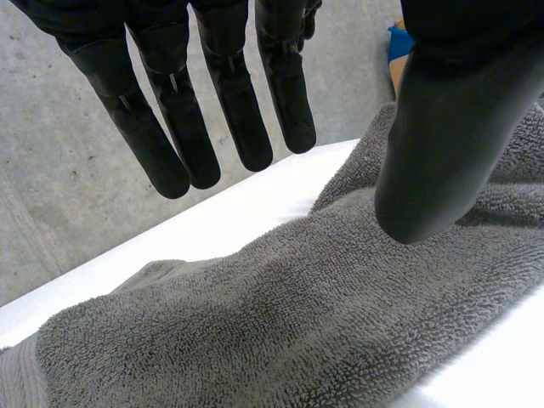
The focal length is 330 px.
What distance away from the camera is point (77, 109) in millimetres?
590

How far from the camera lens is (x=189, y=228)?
0.576 metres

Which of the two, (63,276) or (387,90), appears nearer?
(63,276)

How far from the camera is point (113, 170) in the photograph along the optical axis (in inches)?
24.75

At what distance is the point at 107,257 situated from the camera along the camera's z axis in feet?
1.909

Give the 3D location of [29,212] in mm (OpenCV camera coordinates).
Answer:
(-401, 9, 544)

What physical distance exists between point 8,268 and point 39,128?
232 mm

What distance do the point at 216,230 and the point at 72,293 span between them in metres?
0.216

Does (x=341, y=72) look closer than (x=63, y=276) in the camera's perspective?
No

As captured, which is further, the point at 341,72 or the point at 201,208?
the point at 341,72

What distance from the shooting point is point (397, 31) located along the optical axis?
118.7cm

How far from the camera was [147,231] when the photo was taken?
2.147 feet

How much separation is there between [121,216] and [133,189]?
5.8cm

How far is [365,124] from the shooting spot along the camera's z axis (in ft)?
3.804

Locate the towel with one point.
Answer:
[297,314]

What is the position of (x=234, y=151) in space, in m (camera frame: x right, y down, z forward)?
(-0.093, -0.133, 0.805)

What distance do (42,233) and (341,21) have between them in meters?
1.029

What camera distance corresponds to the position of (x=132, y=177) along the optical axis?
0.652 metres
